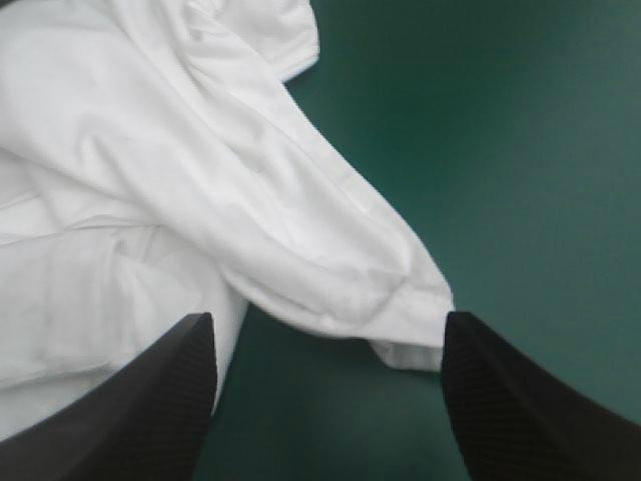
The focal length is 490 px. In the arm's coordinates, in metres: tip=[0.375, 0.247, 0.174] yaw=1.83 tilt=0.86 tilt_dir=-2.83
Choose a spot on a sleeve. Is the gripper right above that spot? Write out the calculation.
Sleeve: at (401, 302)
Where the gripper would land: (334, 402)
Gap right in the image ≈ 0.028 m
Gap up in the image ≈ 0.037 m
Image right, in the arm's axes = (cos(yaw), sin(yaw)) = (cos(1.83), sin(1.83)) = (-0.256, 0.967)
Image up, in the arm's axes = (-sin(yaw), cos(yaw)) = (-0.967, -0.256)
Move = gap right * image right + gap up * image up = 0.028 * (-0.256, 0.967) + 0.037 * (-0.967, -0.256) = (-0.043, 0.018) m
New position = tip + move = (0.375, 0.247) + (-0.043, 0.018) = (0.332, 0.265) m
Distance to move = sqrt((-0.043)^2 + 0.018^2) = 0.047 m
Lined up (within 0.02 m)? 0.047 >= 0.02, so no
